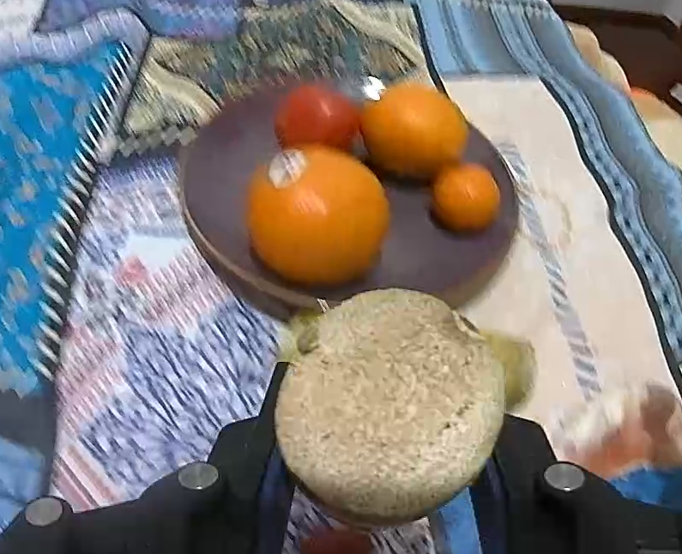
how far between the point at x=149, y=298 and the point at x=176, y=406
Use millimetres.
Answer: 56 millimetres
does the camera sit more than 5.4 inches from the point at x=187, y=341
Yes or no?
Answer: yes
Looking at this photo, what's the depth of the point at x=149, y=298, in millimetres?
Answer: 245 millimetres
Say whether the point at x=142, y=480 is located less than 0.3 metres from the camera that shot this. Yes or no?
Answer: yes
